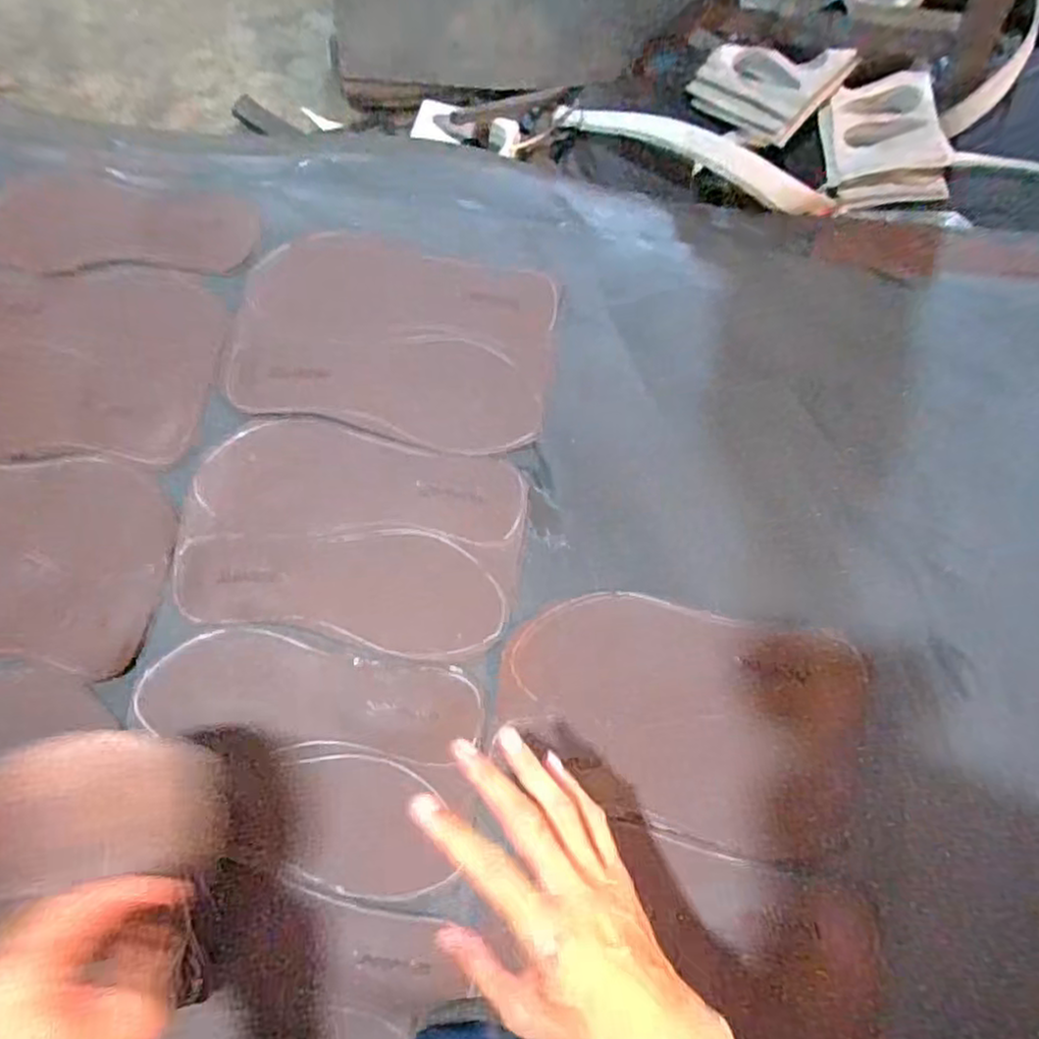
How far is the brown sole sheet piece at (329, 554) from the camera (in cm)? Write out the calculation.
Edge pixels: (184, 509), (519, 565)
Actual size ≈ 26.6 cm
Size in the image = √((519 − 184)² + (565 − 509)²) = 340 px
Focal length ≈ 700 px
Depth = focal length × actual size ÷ size in the image = 700 × 26.6 ÷ 340 = 54.8 cm
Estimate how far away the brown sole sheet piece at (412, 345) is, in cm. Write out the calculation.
Edge pixels: (237, 313), (550, 374)
Actual size ≈ 26.2 cm
Size in the image = √((550 − 237)² + (374 − 313)²) = 319 px
Depth = focal length × actual size ÷ size in the image = 700 × 26.2 ÷ 319 = 57.5 cm
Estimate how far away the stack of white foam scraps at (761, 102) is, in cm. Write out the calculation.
Edge pixels: (686, 84), (835, 91)
Actual size ≈ 14.2 cm
Size in the image = √((835 − 686)² + (91 − 84)²) = 149 px
Depth = focal length × actual size ÷ size in the image = 700 × 14.2 ÷ 149 = 66.7 cm
